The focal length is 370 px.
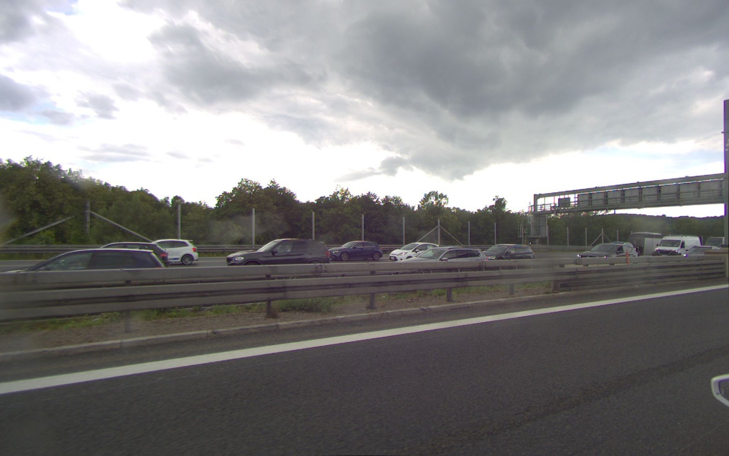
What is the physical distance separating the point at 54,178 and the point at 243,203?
25810 millimetres

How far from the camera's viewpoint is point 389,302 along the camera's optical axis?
775 centimetres

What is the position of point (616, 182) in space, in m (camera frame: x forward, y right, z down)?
(46.33, 30.91, -5.76)

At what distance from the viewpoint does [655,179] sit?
42.7 m

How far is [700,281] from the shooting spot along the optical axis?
12740mm

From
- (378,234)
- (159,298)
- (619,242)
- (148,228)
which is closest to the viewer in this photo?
(159,298)

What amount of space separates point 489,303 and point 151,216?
139 feet

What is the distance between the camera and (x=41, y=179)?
46.8 metres

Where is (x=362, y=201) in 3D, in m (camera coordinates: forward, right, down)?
(77.40, -0.93, -5.82)

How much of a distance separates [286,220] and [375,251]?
50.7 metres

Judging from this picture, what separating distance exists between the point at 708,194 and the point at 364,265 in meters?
46.9

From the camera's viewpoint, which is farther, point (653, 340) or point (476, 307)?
point (476, 307)

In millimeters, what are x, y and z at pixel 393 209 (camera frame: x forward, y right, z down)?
(79739, 5600, -4276)

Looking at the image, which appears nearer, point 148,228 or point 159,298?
point 159,298

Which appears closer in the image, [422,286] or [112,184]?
[422,286]

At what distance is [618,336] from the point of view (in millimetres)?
5626

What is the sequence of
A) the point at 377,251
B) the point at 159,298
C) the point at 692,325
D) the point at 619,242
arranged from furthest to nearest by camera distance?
1. the point at 377,251
2. the point at 619,242
3. the point at 692,325
4. the point at 159,298

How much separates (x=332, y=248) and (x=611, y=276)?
11.1 metres

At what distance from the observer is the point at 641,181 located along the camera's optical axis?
4403 cm

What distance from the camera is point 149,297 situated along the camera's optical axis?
5205 millimetres

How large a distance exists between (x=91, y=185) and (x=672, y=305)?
60.6 meters

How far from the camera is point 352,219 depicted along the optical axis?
6932 cm

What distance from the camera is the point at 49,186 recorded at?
46.0 meters
